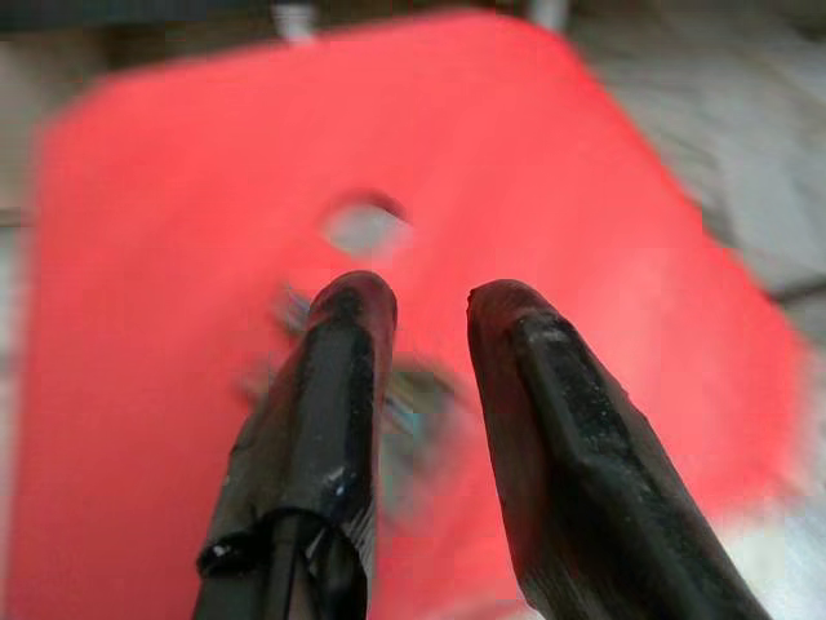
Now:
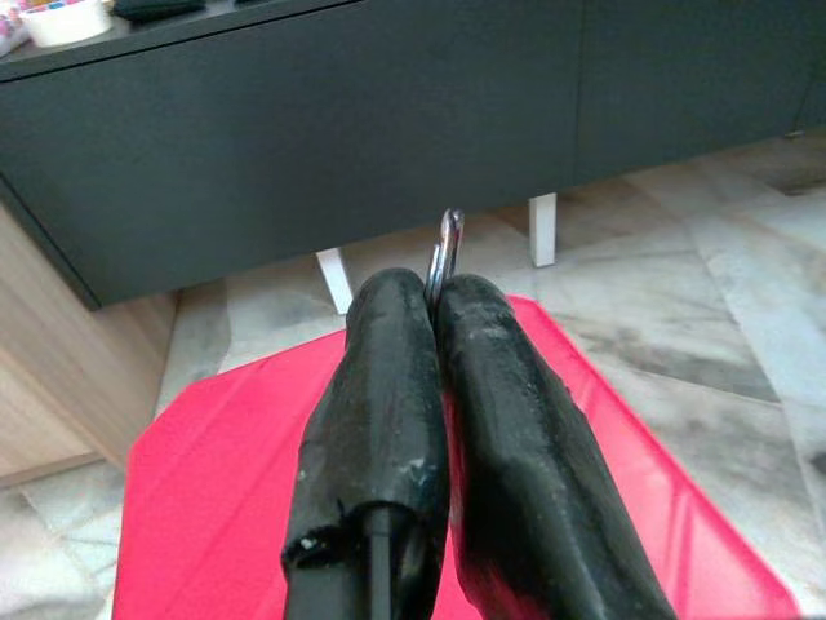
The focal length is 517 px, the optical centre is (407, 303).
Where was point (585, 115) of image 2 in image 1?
out of view
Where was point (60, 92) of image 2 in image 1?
out of view
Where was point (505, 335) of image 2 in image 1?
on the gripper
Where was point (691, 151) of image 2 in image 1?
out of view
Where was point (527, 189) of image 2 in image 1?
out of view
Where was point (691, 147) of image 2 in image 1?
out of view
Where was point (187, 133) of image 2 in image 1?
out of view
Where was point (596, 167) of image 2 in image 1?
out of view
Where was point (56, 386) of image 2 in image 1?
out of view
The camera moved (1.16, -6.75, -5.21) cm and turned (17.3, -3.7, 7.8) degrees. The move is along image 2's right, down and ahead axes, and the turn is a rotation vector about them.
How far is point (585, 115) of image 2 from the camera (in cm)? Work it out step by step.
Same point in image 1: out of view, so can't triangulate
Depth by eye: about 76.0 cm
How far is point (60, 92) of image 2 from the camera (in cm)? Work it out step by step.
Same point in image 1: out of view, so can't triangulate
Depth by eye: about 60.7 cm
